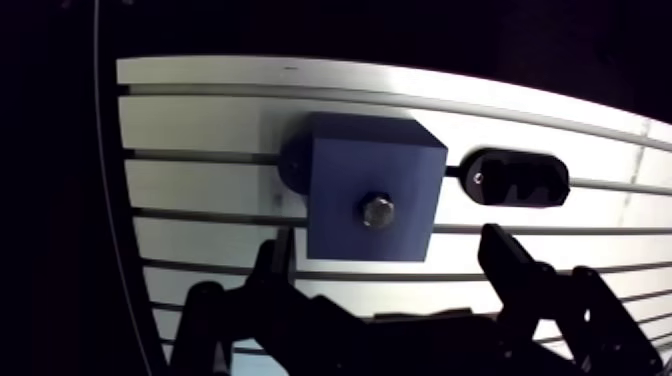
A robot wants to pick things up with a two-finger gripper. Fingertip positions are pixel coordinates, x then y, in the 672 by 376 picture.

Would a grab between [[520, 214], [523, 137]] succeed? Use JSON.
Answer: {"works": true}

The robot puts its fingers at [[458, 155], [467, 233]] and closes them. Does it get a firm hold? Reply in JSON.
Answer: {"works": false, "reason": "slips"}

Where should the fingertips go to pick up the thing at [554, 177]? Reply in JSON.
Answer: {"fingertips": [[519, 138], [524, 214]]}

